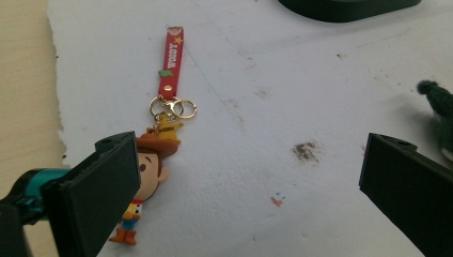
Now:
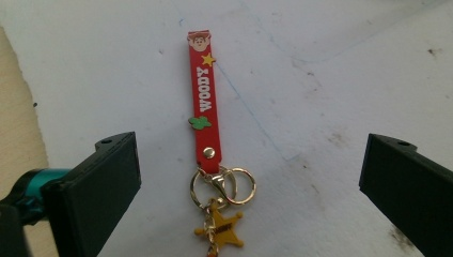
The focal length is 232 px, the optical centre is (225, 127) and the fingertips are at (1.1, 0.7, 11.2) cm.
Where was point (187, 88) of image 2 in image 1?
[162, 56]
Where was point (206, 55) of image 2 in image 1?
[178, 37]
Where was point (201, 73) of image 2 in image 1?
[172, 47]
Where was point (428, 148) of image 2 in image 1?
[328, 106]
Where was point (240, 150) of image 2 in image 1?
[191, 93]
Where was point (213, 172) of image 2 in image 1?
[168, 99]
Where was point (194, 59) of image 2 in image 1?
[169, 39]
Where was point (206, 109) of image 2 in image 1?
[172, 67]
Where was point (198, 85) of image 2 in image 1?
[168, 53]
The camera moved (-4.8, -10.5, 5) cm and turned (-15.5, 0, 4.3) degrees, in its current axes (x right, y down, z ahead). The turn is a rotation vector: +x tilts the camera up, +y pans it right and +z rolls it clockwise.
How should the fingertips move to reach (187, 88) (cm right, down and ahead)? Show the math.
In image 1: (162, 56)
Lens distortion: small
Without the rotation = (162, 56) rotated by (15.5, 0, -4.3) degrees = (145, -15)
Disparity in y = -15 − 88 = -103 px
Pixels from centre = -15 − 127 = -142 px
Depth = (focal length × move down − pixels from centre × move ahead) / disparity = (232 × (-10.5) − (-142) × 5) / (-103) = (-2436 − (-710)) / (-103) = -1726 / (-103) = 16.8 cm
Right of the camera = (x − centre x) × depth / focal length = (187 − 225) × 16.8 / 232 = -2.8 cm
Down from the camera = (y − centre y) × depth / focal length = (88 − 127) × 16.8 / 232 = -2.8 cm
Offset = (right, down, depth) − fingertips = (-2.8, -2.8, 16.8) − (1.1, 0.7, 11.2) = (-3.9, -3.5, 5.6) cm
Between the fingers? no
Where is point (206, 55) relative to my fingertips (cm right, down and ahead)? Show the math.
In image 1: (178, 37)
Lens distortion: small
Without the rotation = (178, 37) rotated by (15.5, 0, -4.3) degrees = (160, -41)
Disparity in y = -41 − 55 = -96 px
Pixels from centre = -41 − 127 = -168 px
Depth = (focal length × move down − pixels from centre × move ahead) / disparity = (232 × (-10.5) − (-168) × 5) / (-96) = (-2436 − (-840)) / (-96) = -1596 / (-96) = 16.6 cm
Right of the camera = (x − centre x) × depth / focal length = (206 − 225) × 16.6 / 232 = -1.4 cm
Down from the camera = (y − centre y) × depth / focal length = (55 − 127) × 16.6 / 232 = -5.2 cm
Offset = (right, down, depth) − fingertips = (-1.4, -5.2, 16.6) − (1.1, 0.7, 11.2) = (-2.5, -5.9, 5.4) cm
Between the fingers? no
